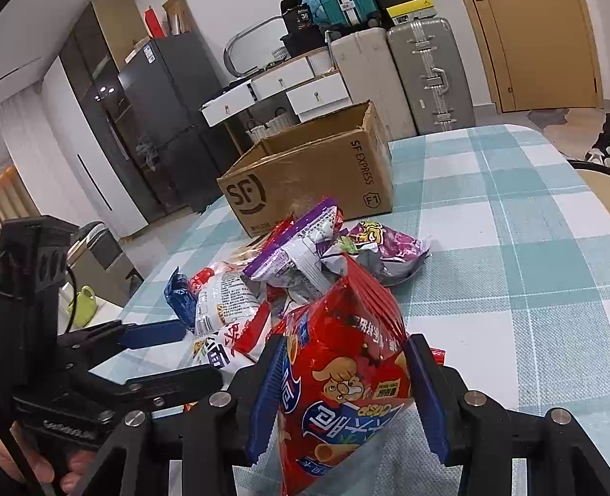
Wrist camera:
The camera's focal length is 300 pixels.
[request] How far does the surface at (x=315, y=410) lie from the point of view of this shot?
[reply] 10 cm.
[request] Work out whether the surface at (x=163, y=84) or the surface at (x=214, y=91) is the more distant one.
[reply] The surface at (x=214, y=91).
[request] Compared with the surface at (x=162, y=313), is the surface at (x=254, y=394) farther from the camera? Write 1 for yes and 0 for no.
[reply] 0
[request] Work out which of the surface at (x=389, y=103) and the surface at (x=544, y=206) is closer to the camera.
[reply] The surface at (x=544, y=206).
